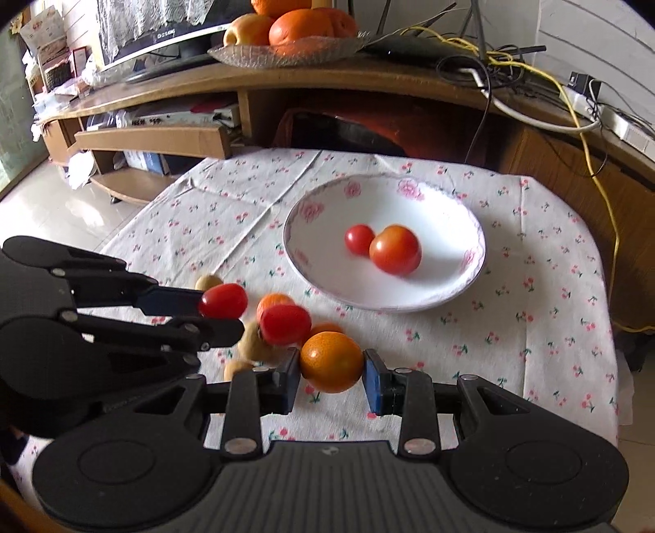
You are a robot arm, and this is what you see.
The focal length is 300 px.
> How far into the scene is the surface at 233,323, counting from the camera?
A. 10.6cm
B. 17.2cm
B
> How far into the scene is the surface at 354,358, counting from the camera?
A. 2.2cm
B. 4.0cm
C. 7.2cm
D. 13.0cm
D
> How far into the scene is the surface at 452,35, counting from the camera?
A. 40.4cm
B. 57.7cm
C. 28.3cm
A
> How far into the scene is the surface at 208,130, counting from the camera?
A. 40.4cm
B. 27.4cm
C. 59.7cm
A
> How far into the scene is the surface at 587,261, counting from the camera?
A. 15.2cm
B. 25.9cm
B
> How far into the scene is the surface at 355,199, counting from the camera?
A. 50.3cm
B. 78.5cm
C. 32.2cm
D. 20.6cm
C
